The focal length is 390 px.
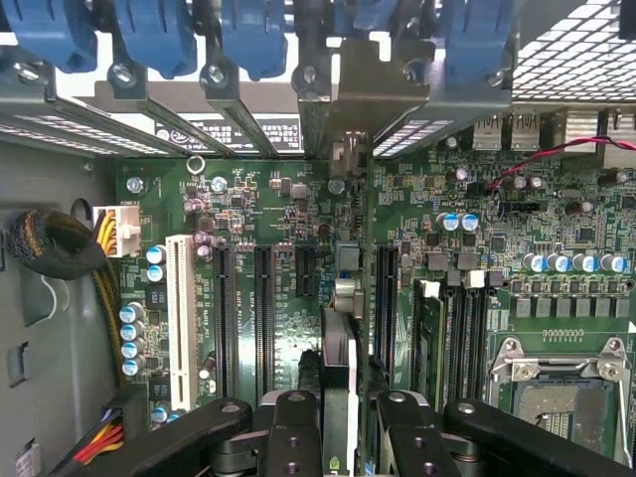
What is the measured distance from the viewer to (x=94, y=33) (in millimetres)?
79

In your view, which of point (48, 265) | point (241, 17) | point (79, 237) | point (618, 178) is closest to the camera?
point (241, 17)

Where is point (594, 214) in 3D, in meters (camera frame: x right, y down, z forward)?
(0.142, -0.015, 0.198)

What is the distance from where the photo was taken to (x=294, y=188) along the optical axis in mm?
194

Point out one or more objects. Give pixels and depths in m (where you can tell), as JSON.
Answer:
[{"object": "green motherboard", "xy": [269, 199], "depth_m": 0.195}, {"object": "gpu", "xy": [340, 333]}, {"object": "CPU socket", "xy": [561, 398], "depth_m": 0.206}]

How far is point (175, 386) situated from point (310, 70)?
16.6cm

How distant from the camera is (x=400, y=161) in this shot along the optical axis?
0.638ft

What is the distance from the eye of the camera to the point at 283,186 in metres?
0.195

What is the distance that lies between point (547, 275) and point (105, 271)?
0.221 metres

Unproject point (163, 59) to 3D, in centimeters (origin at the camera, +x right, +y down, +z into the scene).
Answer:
(-3.0, -3.6, 7.6)

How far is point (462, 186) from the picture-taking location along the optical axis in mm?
195

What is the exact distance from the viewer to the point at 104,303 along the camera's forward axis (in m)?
0.191

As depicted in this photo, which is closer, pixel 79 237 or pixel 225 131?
pixel 79 237

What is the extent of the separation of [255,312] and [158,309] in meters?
0.049

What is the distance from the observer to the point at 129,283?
7.76 inches

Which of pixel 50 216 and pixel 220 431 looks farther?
pixel 50 216

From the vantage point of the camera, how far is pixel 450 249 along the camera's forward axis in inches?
7.82

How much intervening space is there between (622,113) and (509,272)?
0.085 meters
